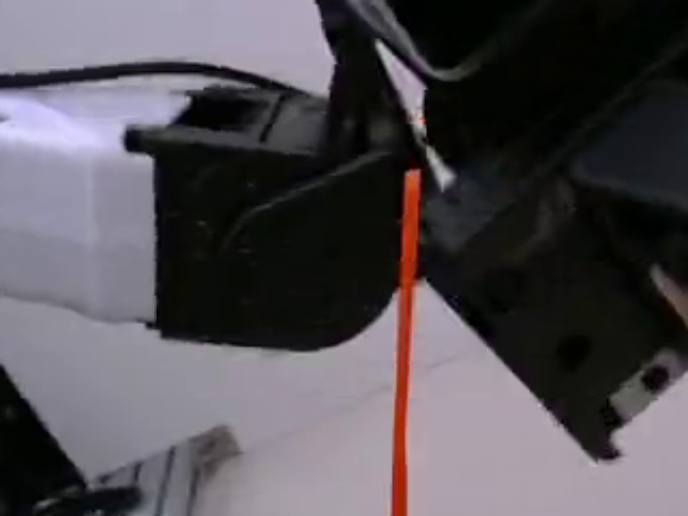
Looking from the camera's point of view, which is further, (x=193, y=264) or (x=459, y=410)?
(x=459, y=410)

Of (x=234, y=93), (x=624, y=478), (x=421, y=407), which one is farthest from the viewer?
(x=421, y=407)

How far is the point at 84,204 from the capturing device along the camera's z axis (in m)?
0.23

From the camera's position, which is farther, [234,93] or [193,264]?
[234,93]

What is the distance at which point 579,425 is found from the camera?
0.521 ft

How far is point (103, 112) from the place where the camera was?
0.777 feet

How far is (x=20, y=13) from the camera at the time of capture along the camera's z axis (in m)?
0.72

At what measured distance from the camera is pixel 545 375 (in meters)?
0.15

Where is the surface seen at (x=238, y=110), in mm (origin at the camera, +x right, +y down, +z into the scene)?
(-29, -41, 246)

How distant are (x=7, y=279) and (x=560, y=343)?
15.9 cm

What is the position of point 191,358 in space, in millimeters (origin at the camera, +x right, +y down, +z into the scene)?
(-147, 99, 825)

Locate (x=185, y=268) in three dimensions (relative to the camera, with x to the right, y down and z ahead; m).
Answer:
(-0.042, 0.003, 0.227)

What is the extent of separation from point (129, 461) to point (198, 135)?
70.3 centimetres

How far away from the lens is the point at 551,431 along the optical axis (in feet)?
2.19

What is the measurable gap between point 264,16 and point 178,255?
0.55 metres

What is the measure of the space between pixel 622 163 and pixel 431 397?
688 millimetres

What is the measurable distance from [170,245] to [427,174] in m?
0.07

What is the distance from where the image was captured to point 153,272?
0.749 feet

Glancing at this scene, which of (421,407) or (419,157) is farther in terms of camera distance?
(421,407)

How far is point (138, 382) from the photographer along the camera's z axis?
831 millimetres

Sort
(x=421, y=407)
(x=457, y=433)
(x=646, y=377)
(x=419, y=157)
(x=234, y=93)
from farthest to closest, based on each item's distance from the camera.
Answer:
(x=421, y=407)
(x=457, y=433)
(x=234, y=93)
(x=419, y=157)
(x=646, y=377)

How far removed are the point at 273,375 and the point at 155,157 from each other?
0.63 metres

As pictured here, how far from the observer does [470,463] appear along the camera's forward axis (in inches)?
26.67
